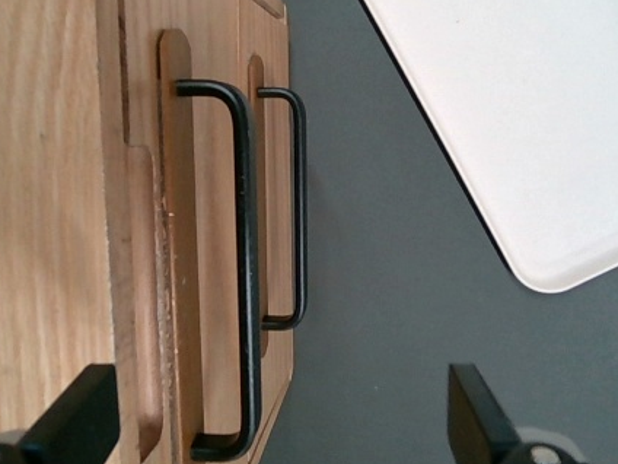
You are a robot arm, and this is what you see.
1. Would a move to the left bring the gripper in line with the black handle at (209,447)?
yep
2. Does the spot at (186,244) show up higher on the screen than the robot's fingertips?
yep
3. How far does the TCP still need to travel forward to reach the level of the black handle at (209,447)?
0.085 metres
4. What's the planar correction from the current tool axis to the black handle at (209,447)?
left 0.037 metres; down 0.077 metres
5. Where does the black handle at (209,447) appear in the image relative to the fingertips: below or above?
below
